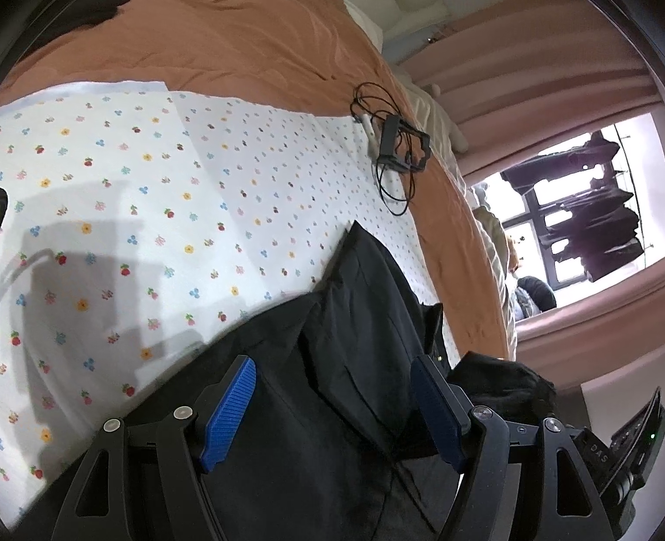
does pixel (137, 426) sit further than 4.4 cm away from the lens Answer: Yes.
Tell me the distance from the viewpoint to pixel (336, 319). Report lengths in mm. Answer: 258 mm.
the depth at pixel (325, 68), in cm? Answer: 43.3 cm.
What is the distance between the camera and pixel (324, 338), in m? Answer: 0.232 m.
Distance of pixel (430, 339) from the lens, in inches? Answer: 17.4 in.
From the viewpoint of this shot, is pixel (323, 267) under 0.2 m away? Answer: No.
